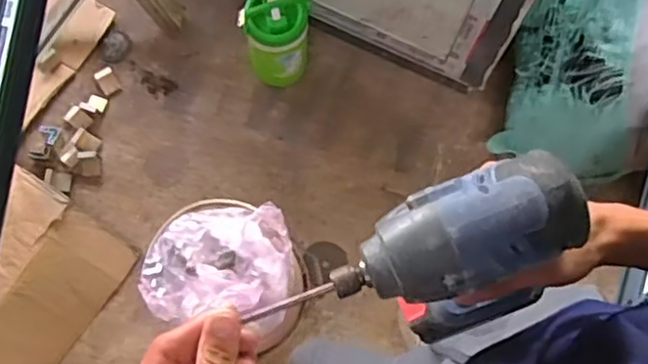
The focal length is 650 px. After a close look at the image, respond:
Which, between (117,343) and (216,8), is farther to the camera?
(216,8)

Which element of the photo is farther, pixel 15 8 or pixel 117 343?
pixel 117 343

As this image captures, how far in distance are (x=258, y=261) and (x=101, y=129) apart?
0.64 m

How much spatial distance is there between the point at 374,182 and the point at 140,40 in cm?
66.3

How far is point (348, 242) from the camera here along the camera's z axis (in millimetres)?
1459

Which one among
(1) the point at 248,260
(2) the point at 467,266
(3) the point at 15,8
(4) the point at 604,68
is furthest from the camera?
(4) the point at 604,68

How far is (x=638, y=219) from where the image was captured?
0.43 m

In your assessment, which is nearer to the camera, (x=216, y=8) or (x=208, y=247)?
(x=208, y=247)

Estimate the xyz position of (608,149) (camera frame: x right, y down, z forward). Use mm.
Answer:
(561, -65, 1313)

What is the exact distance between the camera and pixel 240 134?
5.006 feet

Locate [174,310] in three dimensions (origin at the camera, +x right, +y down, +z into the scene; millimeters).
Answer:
(-247, 212, 1070)

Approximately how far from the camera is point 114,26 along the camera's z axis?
1576mm

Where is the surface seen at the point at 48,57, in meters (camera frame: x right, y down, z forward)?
(-0.658, -0.298, 1.540)

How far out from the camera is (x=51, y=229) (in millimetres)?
1368

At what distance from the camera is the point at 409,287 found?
0.36 metres

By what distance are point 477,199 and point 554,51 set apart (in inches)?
44.08

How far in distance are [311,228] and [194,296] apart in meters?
0.49

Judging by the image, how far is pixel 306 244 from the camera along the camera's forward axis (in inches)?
59.39

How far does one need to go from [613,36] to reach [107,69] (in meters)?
1.10

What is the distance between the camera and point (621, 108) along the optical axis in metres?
1.24

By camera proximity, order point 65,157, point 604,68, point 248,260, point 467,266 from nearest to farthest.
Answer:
1. point 467,266
2. point 248,260
3. point 604,68
4. point 65,157

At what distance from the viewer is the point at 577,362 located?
1.413 ft

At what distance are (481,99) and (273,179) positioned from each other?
50.3cm
